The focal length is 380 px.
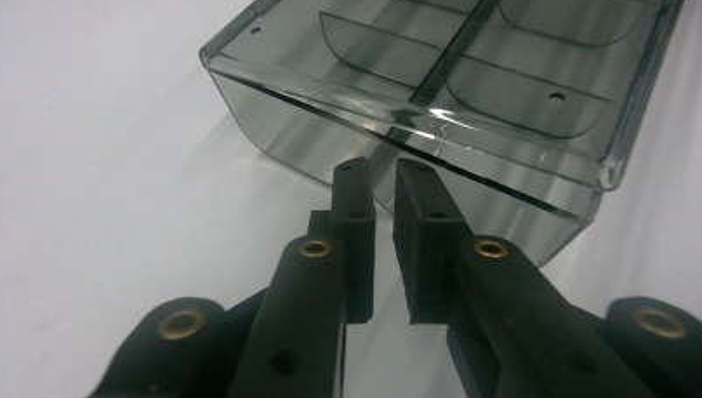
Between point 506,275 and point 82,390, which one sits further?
point 82,390

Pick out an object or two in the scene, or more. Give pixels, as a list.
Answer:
- lid [383, 172]

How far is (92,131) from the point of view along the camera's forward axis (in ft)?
0.58

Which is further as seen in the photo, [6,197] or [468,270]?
[6,197]

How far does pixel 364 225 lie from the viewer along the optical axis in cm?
7.8

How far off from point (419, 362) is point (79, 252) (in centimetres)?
13.2

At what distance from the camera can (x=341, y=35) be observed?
0.538ft

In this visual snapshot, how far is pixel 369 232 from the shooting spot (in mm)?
78

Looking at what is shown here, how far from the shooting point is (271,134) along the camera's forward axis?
133mm

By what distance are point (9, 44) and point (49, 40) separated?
24 mm

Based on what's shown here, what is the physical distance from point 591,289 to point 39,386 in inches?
7.02

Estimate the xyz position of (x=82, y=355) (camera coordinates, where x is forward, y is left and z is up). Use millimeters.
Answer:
(124, 88, -52)

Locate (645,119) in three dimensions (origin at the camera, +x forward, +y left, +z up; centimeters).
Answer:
(14.8, -11.8, 3.2)

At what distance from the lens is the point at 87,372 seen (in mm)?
121

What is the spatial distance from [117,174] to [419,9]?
165 mm

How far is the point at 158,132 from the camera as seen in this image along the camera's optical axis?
0.17 meters

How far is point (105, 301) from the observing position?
133 millimetres

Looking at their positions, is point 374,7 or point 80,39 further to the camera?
point 80,39
